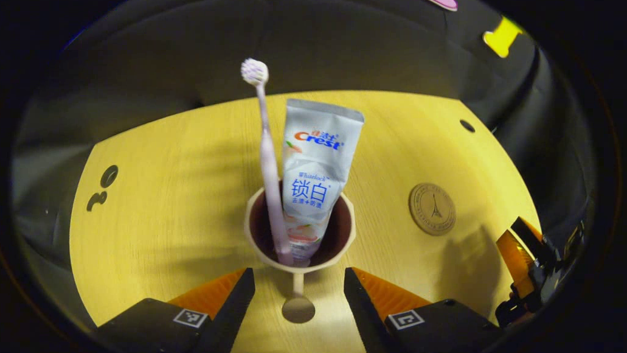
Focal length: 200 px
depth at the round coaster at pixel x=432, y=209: 24 cm
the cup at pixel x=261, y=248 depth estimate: 11 cm
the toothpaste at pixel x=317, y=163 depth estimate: 11 cm
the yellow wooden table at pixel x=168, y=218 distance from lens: 19 cm
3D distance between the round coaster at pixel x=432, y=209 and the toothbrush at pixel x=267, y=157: 25 cm
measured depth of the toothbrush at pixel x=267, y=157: 12 cm
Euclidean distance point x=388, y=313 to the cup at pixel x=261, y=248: 9 cm
